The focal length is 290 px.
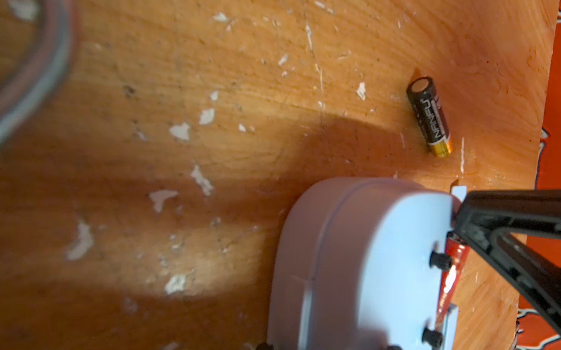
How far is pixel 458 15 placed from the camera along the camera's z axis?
0.186 m

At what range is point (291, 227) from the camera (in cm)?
10.0

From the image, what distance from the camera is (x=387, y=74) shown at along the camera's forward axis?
14.0cm

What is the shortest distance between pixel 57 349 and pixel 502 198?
0.142m

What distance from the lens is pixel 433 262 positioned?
10.1cm

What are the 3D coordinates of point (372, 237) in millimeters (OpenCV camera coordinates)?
(26, 16, 78)

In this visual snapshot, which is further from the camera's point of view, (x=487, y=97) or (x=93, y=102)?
(x=487, y=97)

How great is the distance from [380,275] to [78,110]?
81 millimetres

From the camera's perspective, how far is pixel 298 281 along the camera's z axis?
0.290 feet

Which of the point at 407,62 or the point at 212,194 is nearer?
the point at 212,194

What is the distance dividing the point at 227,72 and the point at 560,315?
15.1cm

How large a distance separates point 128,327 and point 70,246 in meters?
0.024

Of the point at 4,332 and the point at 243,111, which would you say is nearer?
the point at 4,332

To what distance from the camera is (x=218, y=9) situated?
0.088m

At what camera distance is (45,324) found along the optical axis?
71mm

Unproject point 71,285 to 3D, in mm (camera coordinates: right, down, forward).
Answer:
(-44, 23, 73)

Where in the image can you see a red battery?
(452, 275)

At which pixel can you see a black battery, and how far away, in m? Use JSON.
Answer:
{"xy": [428, 120], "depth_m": 0.154}

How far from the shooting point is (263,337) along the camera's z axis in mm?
105
